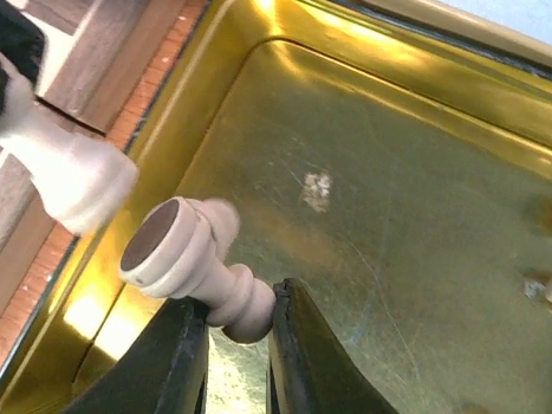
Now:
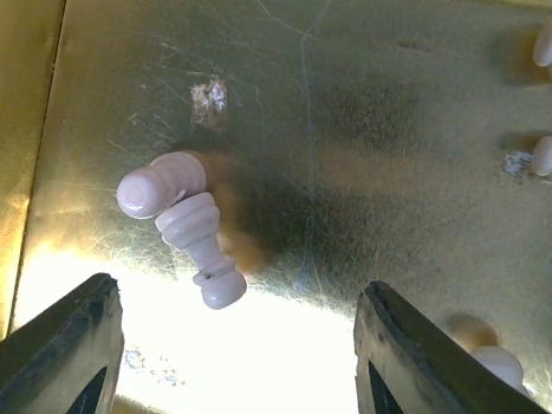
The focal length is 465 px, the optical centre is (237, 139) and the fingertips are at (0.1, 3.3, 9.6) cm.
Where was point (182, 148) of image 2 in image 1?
[288, 215]
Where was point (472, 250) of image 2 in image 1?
[489, 347]
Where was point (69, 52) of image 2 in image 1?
[222, 124]
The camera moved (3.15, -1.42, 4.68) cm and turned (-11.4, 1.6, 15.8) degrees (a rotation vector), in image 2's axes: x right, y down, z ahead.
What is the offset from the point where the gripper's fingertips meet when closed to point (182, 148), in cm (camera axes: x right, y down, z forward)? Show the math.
Same point in image 1: (288, 215)
Lens distortion: small
Without the rotation = (288, 215) rotated by (11.4, -1.6, -15.8) degrees = (280, 108)
Parallax in x = 280 - 182 = 98 px
Pixels from centre = 280 - 237 = 43 px
Depth = (focal length * move right - pixels from centre * move ahead) / parallax = (465 * 3.15 - 43 * 4.68) / 98 = (1464.75 - 201.24) / 98 = 1263.51 / 98 = 12.9 cm
Right of the camera = (x - centre x) * depth / focal length = (182 - 237) * 12.9 / 465 = -1.5 cm
Down from the camera = (y - centre y) * depth / focal length = (148 - 139) * 12.9 / 465 = 0.2 cm
Offset = (right, down, depth) - fingertips = (-1.5, 0.2, 12.9) - (0.1, 3.3, 9.6) = (-1.6, -3.1, 3.3) cm
Between the fingers? no
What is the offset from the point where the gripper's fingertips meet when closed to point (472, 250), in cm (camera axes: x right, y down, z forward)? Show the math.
Same point in image 1: (489, 347)
Lens distortion: small
Without the rotation = (489, 347) rotated by (11.4, -1.6, -15.8) degrees = (492, 175)
Parallax in y = 175 - 250 = -75 px
Pixels from centre = 175 - 139 = 36 px
Depth = (focal length * move down - pixels from centre * move ahead) / parallax = (465 * (-1.42) - 36 * 4.68) / (-75) = (-660.3 - 168.48) / (-75) = -828.78 / (-75) = 11.1 cm
Right of the camera = (x - centre x) * depth / focal length = (472 - 237) * 11.1 / 465 = 5.6 cm
Down from the camera = (y - centre y) * depth / focal length = (250 - 139) * 11.1 / 465 = 2.6 cm
Offset = (right, down, depth) - fingertips = (5.6, 2.6, 11.1) - (0.1, 3.3, 9.6) = (5.5, -0.7, 1.5) cm
Between the fingers? no
